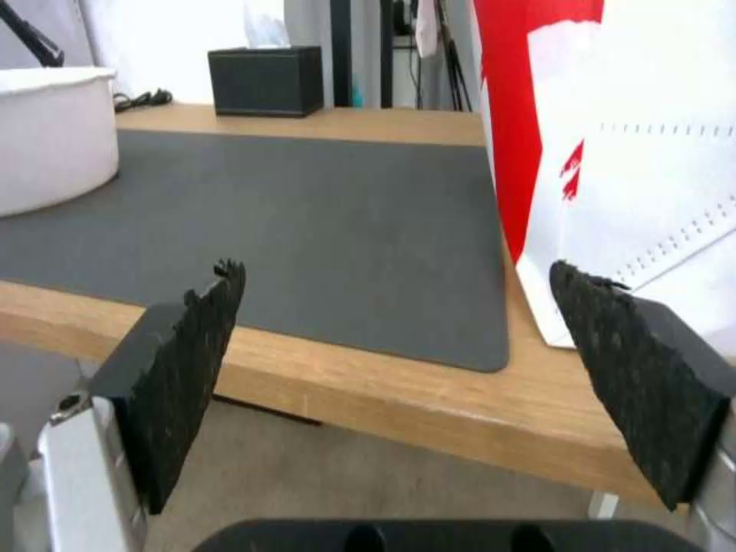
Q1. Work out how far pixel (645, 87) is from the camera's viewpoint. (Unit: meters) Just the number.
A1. 0.190

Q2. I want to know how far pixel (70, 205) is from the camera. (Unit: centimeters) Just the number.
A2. 42.3

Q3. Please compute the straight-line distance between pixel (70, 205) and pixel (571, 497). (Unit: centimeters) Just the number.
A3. 128.7

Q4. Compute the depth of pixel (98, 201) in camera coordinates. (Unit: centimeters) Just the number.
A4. 43.1

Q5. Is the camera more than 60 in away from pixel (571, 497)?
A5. No

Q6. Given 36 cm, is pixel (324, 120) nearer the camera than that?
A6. No

